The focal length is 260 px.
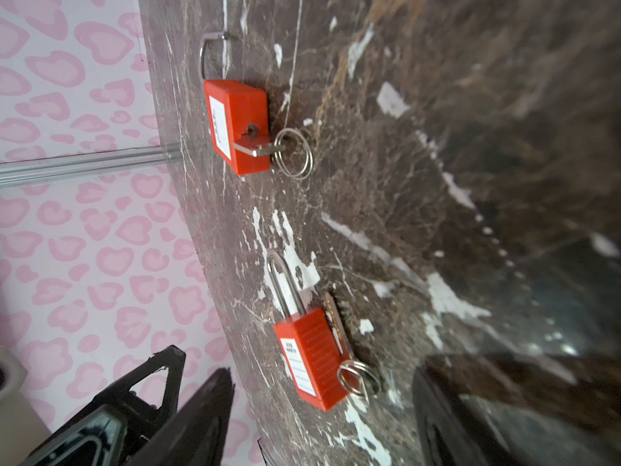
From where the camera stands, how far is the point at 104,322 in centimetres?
59.4

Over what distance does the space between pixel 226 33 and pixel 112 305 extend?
2.159ft

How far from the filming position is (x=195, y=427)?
0.219ft

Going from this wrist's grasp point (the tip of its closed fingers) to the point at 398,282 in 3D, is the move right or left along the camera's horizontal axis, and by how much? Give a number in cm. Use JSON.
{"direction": "right", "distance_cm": 2.8}

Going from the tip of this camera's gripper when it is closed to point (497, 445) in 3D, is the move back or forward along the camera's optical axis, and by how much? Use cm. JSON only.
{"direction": "back", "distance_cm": 1.9}

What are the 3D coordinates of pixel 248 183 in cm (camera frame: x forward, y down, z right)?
(19.8, -3.5, -4.6)

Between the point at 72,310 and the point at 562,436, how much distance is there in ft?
2.558

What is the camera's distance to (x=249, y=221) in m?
0.219

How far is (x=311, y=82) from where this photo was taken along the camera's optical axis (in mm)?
103

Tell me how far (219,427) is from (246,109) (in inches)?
4.87

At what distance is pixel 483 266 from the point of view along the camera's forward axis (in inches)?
2.54

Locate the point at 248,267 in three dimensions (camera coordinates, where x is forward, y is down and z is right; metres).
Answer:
(0.264, 0.032, -0.061)

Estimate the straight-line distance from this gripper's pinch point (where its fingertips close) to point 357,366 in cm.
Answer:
3.1

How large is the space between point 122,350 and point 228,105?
0.667m

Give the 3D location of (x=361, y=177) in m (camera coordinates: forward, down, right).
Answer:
(0.093, -0.018, 0.019)

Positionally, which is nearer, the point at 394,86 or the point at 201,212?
the point at 394,86

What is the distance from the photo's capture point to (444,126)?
0.063 meters

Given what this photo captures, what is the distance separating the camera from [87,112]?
553mm

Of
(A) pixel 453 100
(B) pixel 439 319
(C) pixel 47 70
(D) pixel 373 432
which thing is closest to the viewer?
(A) pixel 453 100

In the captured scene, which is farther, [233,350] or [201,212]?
[233,350]

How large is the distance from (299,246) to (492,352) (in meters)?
0.103

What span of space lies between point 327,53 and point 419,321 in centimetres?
9.3

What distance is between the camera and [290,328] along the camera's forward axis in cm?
14.1

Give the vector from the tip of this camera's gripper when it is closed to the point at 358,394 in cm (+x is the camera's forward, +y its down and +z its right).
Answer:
(3.4, 2.4, 2.1)

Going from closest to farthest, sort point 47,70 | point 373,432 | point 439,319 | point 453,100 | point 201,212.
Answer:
point 453,100 → point 439,319 → point 373,432 → point 201,212 → point 47,70

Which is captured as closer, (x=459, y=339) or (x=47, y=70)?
(x=459, y=339)

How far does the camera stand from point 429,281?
0.080m
